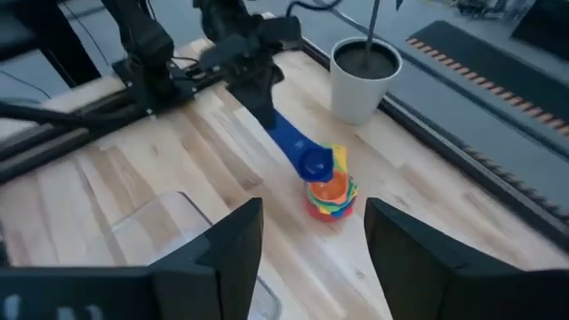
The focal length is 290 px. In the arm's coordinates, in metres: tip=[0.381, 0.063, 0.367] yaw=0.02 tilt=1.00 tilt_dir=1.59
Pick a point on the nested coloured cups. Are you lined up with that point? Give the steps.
Nested coloured cups: pixel (331, 193)
Spot straight below the gripper: below the image
Offset right in the image ≈ 0.056 m
Offset up in the image ≈ 0.187 m
Image right, in the arm's axes = (cos(yaw), sin(yaw)) = (cos(0.02), sin(0.02)) = (1.000, 0.020)
Image up, in the arm's axes = (-sin(yaw), cos(yaw)) = (-0.020, 1.000)
Move = offset right * image right + offset up * image up = 0.056 * (1.000, 0.020) + 0.187 * (-0.020, 1.000) = (0.052, 0.188) m
Target = tip + move = (0.381, 0.063) + (0.052, 0.188) = (0.433, 0.251) m
Distance to move = sqrt(0.052^2 + 0.188^2) = 0.195 m
Lined up (within 0.02 m)? 0.195 >= 0.02, so no
